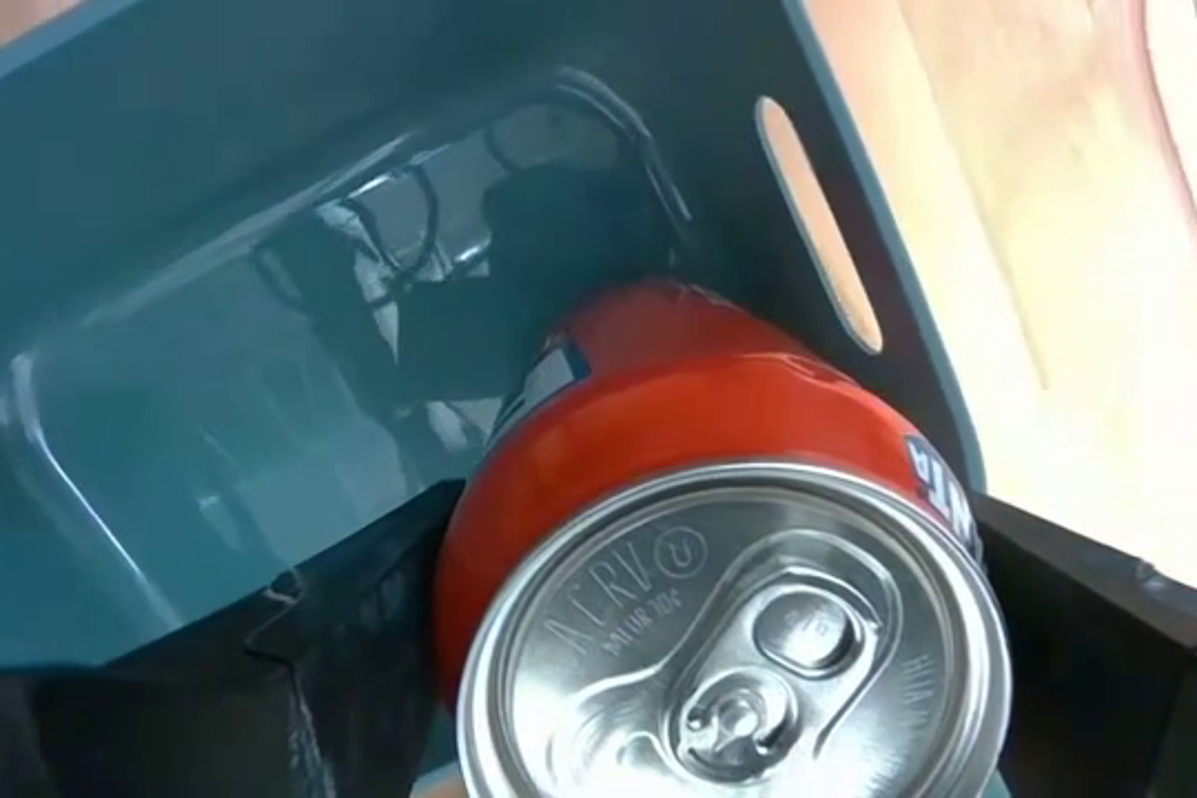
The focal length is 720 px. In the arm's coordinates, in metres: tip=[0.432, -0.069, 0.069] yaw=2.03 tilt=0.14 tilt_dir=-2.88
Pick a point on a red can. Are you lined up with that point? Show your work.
Red can: at (674, 386)
Going straight down, the gripper lands at: (711, 520)
Error right in the picture ≈ -0.008 m
Error up in the picture ≈ 0.027 m
Picture right, in the arm's axes = (cos(yaw), sin(yaw)) = (cos(2.03), sin(2.03)) = (-0.443, 0.896)
Picture up, in the arm's axes = (-sin(yaw), cos(yaw)) = (-0.896, -0.443)
Move = error right × picture right + error up × picture up = -0.008 × (-0.443, 0.896) + 0.027 × (-0.896, -0.443) = (-0.021, -0.019) m
Goal = tip + move = (0.432, -0.069) + (-0.021, -0.019) = (0.411, -0.088) m
Distance to move = √((-0.021)² + (-0.019)²) = 0.028 m
Lined up (within 0.02 m)? 0.028 ≥ 0.02, so no
